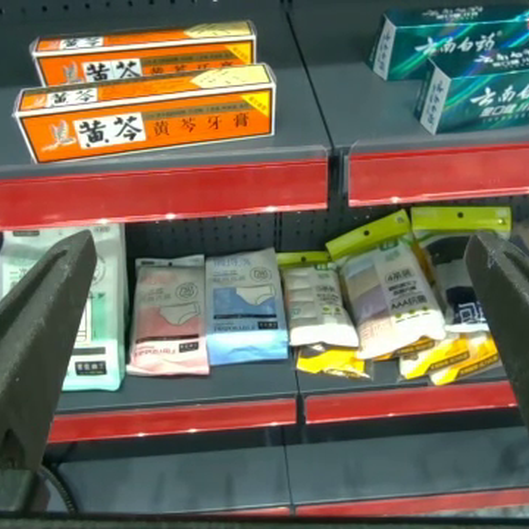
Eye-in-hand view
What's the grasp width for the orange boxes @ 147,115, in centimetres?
Around 5.0 cm across.

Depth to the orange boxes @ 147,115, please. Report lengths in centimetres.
Somewhere near 35.0 cm.

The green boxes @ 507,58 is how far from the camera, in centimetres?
About 36.3 cm from the camera.

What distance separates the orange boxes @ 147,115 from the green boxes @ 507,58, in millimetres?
Best guess: 272 mm.

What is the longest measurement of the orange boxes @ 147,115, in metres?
That's around 0.181 m.

